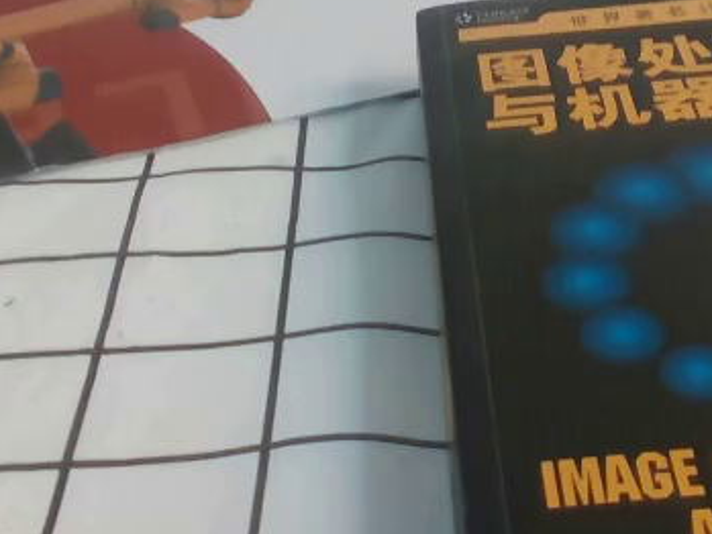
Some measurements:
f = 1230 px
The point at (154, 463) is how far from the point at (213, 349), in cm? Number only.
4.1
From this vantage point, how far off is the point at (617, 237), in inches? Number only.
11.6
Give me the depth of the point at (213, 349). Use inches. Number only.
12.8
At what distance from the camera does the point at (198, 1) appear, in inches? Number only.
18.7
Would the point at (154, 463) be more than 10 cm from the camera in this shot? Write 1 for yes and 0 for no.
1
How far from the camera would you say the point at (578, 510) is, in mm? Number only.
233
